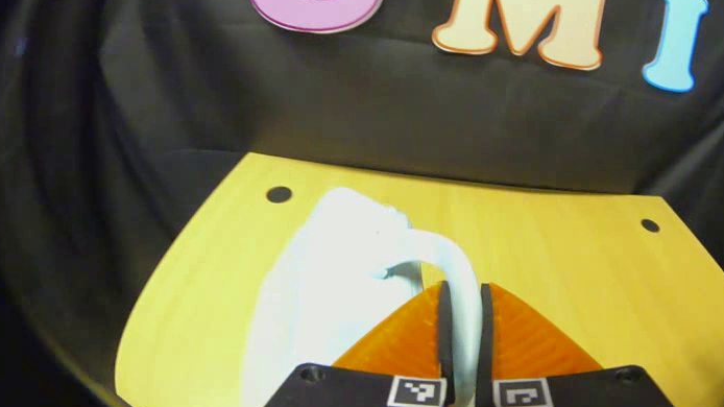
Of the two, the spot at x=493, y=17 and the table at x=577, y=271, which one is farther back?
the table at x=577, y=271
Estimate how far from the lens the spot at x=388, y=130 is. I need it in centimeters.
roughly 57.6 cm
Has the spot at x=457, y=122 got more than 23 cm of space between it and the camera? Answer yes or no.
yes
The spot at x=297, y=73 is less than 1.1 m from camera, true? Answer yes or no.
yes
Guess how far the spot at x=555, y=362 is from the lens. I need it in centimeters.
roughly 7.5 cm
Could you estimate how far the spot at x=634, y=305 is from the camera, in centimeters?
roughly 37.6 cm
